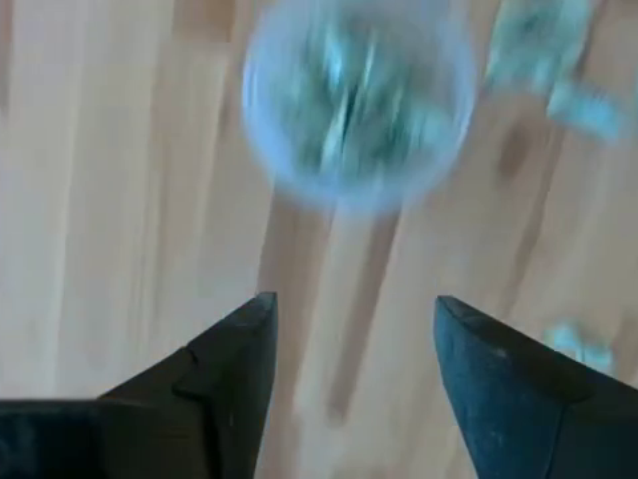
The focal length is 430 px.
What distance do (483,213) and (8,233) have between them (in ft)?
1.067

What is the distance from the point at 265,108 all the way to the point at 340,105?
0.038m

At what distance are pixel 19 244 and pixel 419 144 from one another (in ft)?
0.893

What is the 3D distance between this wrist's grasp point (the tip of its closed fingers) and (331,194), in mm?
119

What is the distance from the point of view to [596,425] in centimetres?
5.5

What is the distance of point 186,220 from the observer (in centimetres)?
29.3

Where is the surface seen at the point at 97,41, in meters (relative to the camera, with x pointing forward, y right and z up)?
(0.269, -0.138, 0.123)

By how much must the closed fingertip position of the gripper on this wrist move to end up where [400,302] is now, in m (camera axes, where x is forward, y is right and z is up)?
(0.198, 0.047, -0.025)

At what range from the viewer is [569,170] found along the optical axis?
29.0 cm

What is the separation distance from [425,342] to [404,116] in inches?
6.80

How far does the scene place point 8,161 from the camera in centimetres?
28.3

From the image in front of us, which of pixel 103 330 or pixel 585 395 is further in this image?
pixel 103 330

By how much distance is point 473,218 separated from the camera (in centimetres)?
29.6

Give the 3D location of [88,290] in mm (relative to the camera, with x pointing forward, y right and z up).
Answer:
(302, -162, -36)

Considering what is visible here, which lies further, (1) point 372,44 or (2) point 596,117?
(2) point 596,117

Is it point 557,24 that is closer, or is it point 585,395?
point 585,395

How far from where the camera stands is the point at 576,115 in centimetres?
28.0

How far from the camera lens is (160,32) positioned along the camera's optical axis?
26.9 centimetres

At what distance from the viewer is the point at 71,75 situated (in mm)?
272

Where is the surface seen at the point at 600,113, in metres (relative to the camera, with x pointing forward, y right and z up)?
(0.280, 0.185, 0.083)

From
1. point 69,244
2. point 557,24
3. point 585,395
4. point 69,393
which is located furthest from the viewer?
point 69,393

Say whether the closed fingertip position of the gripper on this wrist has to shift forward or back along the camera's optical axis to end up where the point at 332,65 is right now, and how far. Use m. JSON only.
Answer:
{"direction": "forward", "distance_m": 0.102}

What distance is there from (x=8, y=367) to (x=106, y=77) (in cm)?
22.1

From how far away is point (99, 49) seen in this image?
270 millimetres

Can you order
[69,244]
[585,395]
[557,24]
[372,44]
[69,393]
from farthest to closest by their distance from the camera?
1. [69,393]
2. [69,244]
3. [557,24]
4. [372,44]
5. [585,395]

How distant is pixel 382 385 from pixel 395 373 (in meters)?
0.014

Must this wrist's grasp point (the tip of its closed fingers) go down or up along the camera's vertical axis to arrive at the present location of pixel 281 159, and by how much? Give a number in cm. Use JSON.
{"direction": "up", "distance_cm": 6.1}
